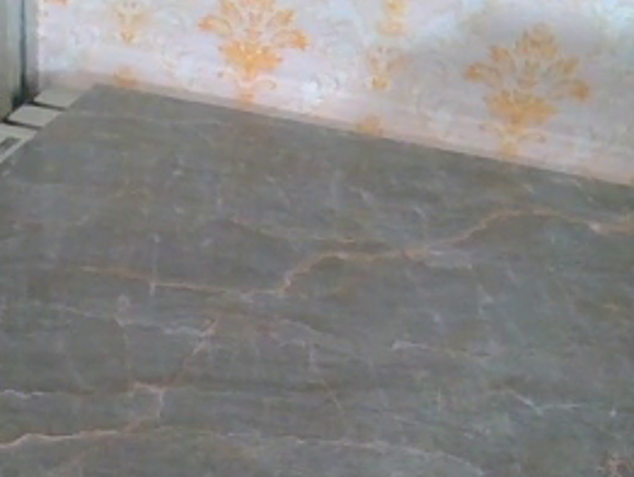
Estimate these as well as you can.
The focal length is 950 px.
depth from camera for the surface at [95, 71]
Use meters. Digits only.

0.55

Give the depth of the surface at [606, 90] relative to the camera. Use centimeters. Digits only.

49

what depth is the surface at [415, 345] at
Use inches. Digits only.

14

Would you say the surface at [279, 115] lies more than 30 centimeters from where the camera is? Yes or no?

yes

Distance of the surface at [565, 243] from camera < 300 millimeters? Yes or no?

no

